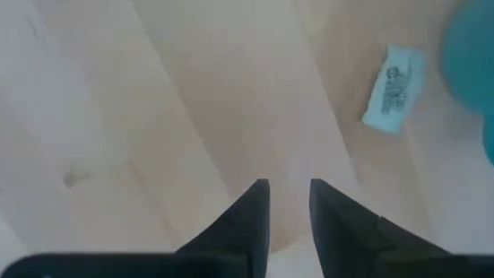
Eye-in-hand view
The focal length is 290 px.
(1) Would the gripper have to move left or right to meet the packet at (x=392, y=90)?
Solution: Going by the photo, right.
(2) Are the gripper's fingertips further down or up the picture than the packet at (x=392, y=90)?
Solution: The gripper's fingertips are further down in the picture.
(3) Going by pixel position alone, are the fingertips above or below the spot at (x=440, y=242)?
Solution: The fingertips appear above the spot at (x=440, y=242) in the picture.
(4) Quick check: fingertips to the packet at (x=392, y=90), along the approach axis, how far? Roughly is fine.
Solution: Looks like 4 in.
